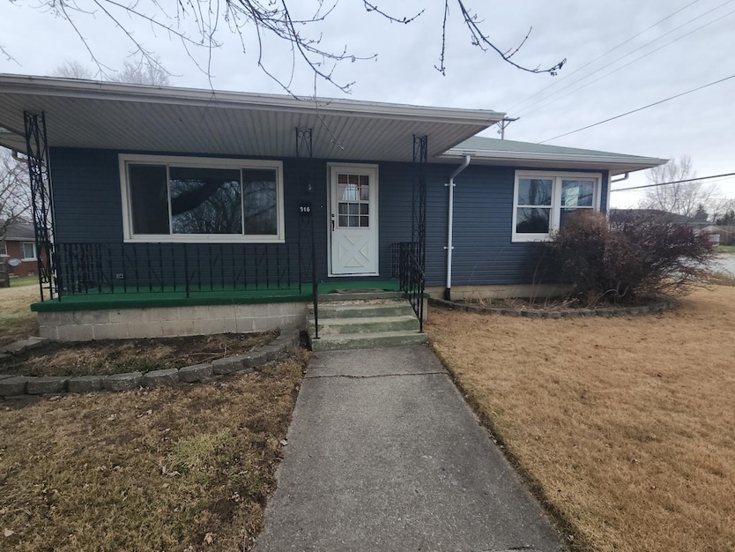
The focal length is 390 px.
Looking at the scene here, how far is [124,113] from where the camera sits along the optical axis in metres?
4.72

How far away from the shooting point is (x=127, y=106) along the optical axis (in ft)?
14.7

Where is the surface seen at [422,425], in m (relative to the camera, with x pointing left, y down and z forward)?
(-0.42, 1.17, 2.98)

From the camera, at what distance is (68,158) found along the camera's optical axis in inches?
243

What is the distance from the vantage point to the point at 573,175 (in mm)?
8212

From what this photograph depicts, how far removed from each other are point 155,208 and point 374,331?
4426mm

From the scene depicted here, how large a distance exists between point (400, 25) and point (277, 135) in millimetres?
3321

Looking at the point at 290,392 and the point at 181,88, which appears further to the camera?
the point at 181,88

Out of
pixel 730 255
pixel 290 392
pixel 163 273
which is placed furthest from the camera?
pixel 730 255

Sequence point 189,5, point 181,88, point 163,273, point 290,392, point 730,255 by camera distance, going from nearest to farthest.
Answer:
point 189,5 < point 290,392 < point 181,88 < point 163,273 < point 730,255

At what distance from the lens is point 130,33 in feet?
9.69

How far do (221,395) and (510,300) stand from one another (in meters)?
6.17

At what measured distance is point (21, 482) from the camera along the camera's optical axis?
7.03 ft

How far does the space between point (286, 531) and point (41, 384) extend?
302 centimetres

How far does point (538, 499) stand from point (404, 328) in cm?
307

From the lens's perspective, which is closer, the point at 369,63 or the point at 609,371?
the point at 369,63

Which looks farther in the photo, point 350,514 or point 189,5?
point 189,5

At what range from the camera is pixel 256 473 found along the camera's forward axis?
232 cm

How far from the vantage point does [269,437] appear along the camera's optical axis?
8.95 feet

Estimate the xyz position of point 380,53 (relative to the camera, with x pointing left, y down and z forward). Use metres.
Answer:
(-0.09, -1.70, 3.12)

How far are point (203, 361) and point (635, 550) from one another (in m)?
3.86

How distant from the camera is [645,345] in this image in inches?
194

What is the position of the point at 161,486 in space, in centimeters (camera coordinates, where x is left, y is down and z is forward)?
(119, 122, 214)
